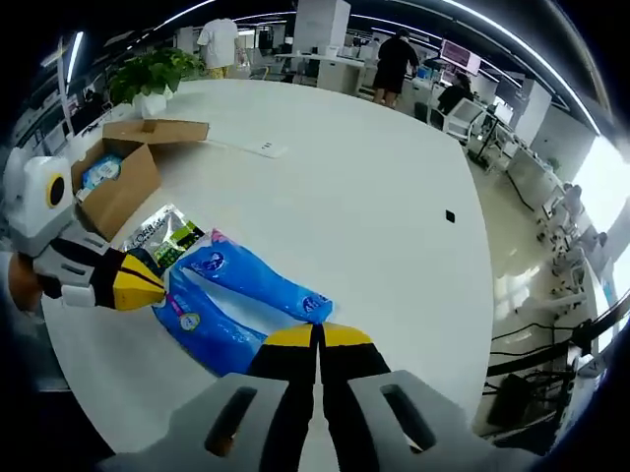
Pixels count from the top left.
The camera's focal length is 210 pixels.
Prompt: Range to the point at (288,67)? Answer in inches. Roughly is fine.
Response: Estimated at 141 in.

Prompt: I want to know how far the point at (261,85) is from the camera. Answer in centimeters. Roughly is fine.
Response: Its depth is about 75 cm.

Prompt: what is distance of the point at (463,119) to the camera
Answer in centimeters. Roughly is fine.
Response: The point at (463,119) sits about 165 cm away.

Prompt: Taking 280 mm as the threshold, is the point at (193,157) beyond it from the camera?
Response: Yes.

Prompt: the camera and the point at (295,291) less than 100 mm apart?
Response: No.

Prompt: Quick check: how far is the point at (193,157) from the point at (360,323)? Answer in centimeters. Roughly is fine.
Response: roughly 42 cm

